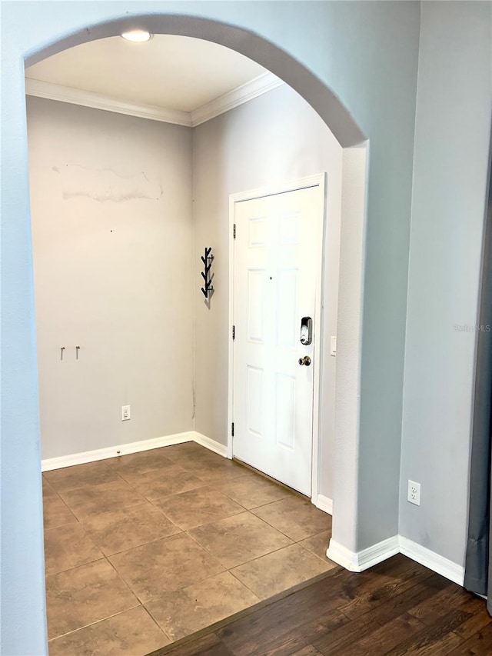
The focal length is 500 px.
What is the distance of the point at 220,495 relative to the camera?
3.24 m

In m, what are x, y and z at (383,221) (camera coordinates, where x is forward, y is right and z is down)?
(2.32, 0.64, -0.50)

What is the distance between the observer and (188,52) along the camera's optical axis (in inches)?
114

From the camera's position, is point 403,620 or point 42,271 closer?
point 403,620

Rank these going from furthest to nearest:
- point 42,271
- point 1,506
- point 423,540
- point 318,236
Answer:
point 42,271 > point 318,236 > point 423,540 > point 1,506

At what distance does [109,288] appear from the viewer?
150 inches

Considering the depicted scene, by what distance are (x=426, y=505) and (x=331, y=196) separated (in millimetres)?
1723

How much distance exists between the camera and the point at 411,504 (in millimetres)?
2508

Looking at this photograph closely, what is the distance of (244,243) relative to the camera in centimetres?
360

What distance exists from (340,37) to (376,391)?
156 cm

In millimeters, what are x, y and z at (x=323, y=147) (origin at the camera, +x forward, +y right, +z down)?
(2904, 450, -1052)

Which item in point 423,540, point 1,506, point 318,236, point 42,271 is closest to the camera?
point 1,506

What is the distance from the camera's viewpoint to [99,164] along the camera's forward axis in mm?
3697

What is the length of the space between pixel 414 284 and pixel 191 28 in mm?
1486

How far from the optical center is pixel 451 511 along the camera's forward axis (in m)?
2.32

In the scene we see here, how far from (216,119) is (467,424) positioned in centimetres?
284

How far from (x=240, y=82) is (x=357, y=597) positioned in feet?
10.3

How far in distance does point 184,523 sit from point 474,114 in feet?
8.37

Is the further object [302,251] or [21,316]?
[302,251]

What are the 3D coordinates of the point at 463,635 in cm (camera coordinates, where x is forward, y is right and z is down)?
(196, 86, 121)

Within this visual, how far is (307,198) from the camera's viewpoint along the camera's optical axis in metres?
3.03

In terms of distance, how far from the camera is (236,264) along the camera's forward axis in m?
3.71
